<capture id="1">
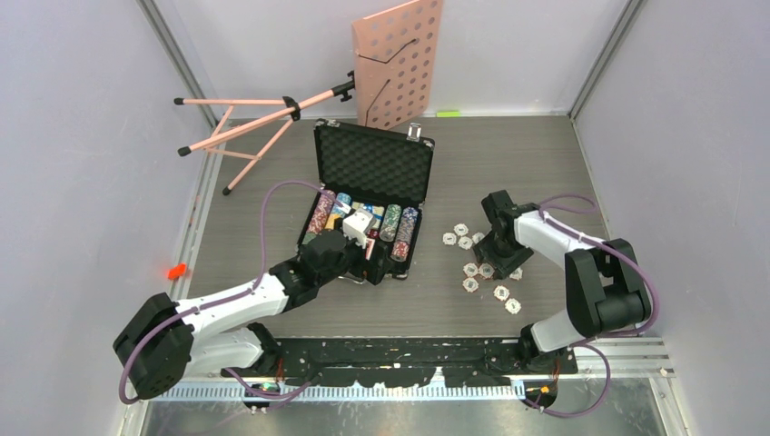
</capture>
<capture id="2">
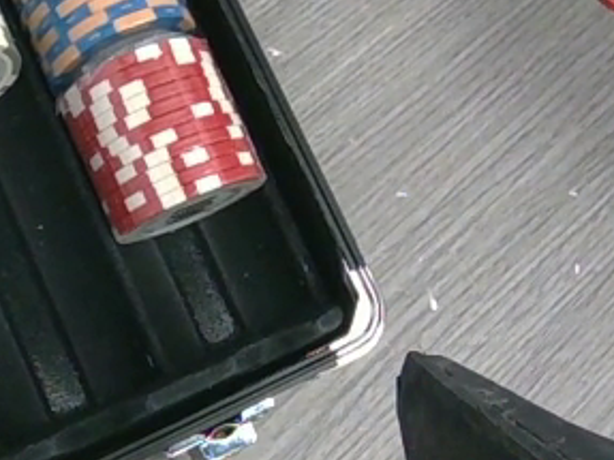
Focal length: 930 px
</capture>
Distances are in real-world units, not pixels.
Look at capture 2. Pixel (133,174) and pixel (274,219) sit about 0.043 m from each other.
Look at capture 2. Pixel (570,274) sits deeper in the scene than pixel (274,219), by 0.058 m.
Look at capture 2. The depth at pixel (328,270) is 0.233 m.
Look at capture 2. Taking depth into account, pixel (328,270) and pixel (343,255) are 0.006 m apart.
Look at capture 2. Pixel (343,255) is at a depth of 0.231 m.
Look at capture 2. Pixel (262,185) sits 0.237 m from the camera.
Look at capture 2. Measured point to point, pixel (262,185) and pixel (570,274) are 0.110 m apart.
